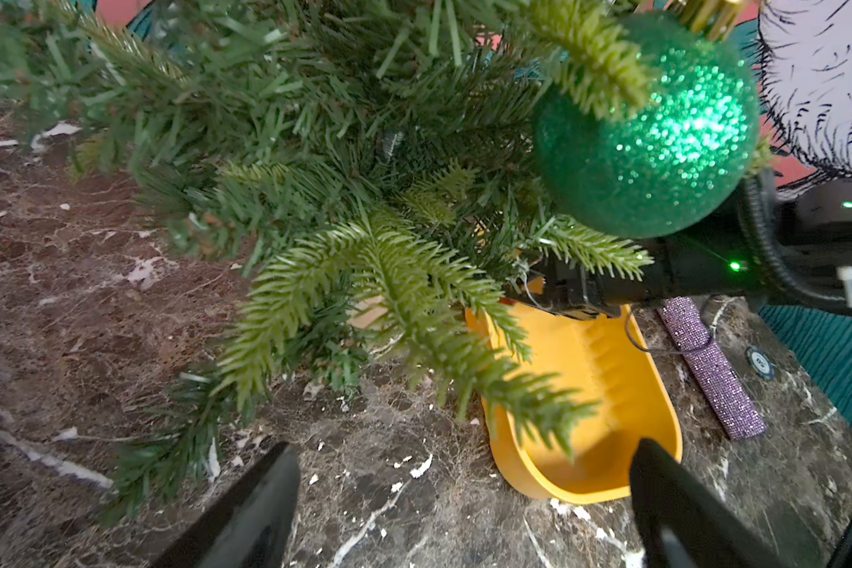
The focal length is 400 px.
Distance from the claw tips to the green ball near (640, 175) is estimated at 8 centimeters.
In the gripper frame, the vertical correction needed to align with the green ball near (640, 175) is 6 centimeters up.
